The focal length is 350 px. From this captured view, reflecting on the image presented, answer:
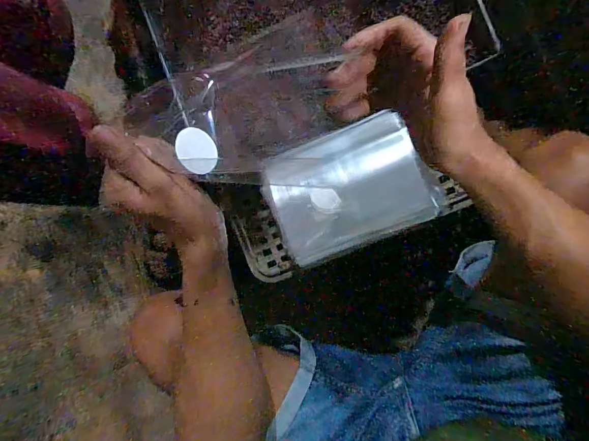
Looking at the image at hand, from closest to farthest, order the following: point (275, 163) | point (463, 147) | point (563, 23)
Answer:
point (463, 147) → point (563, 23) → point (275, 163)

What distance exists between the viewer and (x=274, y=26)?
54.4cm

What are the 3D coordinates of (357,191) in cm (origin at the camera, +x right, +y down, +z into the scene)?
(8.9, -4.0, 49.8)

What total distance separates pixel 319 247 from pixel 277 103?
0.780 feet

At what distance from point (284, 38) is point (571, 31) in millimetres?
363

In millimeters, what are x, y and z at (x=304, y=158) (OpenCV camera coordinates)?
(15, -92, 524)

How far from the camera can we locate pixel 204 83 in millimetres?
532

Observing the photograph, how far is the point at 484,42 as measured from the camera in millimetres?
477

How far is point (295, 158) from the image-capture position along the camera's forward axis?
0.526m

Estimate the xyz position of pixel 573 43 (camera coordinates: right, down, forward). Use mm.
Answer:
(303, -192, 385)

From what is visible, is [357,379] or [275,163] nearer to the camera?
[357,379]

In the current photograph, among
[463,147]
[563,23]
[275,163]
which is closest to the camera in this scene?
[463,147]

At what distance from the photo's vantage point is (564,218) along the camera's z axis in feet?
1.218

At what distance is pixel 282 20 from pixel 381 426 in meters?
0.576

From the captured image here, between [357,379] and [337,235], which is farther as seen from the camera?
[337,235]

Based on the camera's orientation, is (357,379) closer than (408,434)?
No

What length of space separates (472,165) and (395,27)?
0.122 m

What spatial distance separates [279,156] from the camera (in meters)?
0.531

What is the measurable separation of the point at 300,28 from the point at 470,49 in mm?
248

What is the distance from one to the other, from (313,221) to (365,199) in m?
0.079

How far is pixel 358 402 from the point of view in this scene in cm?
43.5

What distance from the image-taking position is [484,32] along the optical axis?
0.474 meters

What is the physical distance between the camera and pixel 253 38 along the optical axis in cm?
54.4
